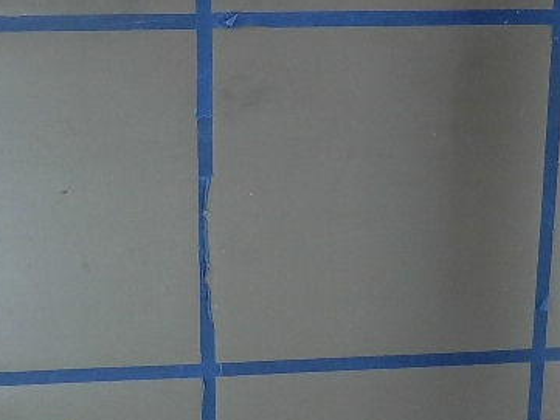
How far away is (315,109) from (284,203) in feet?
0.22

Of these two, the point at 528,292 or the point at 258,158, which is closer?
the point at 258,158

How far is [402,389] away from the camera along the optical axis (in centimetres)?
53.0

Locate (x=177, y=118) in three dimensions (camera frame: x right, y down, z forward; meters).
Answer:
(-0.067, -0.060, 0.467)

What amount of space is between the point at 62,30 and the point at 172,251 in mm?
161

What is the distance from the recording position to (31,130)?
457 millimetres

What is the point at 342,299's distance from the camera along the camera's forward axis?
1.671 feet

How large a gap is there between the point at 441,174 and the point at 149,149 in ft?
0.65

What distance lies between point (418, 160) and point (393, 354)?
0.459 ft

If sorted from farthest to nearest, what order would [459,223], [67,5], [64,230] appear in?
[459,223]
[64,230]
[67,5]

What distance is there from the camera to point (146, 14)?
451 millimetres

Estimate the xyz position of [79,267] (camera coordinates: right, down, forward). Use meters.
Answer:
(-0.134, 0.039, 0.480)

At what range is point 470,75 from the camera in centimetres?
48.7

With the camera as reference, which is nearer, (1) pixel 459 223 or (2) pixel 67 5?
(2) pixel 67 5

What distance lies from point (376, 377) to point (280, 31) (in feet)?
0.83

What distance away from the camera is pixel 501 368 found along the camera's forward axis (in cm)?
53.6

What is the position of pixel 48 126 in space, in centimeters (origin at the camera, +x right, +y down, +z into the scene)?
(-14.9, -5.4, 45.8)

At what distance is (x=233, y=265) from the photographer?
49.4 centimetres

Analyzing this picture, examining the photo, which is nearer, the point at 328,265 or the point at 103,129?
the point at 103,129

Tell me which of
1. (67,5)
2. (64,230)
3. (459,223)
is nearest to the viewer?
(67,5)

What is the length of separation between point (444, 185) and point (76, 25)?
10.48 inches

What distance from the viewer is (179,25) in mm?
455

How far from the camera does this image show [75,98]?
0.46 m
